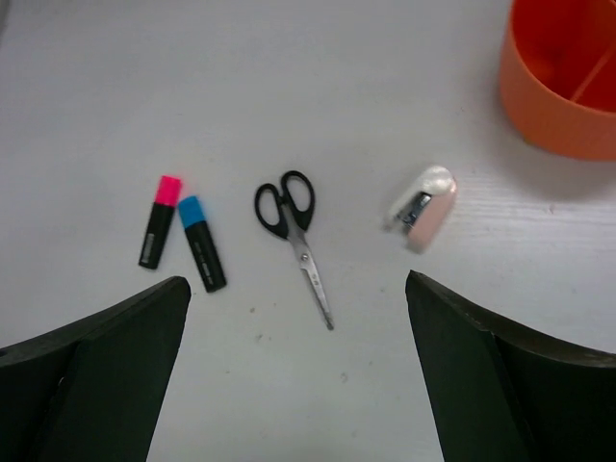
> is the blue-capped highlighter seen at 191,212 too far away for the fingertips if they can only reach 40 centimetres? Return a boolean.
False
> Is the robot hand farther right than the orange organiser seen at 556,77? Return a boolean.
False
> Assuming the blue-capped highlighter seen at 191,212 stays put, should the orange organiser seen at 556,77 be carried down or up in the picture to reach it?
Down
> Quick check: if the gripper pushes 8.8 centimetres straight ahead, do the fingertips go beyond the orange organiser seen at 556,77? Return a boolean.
False
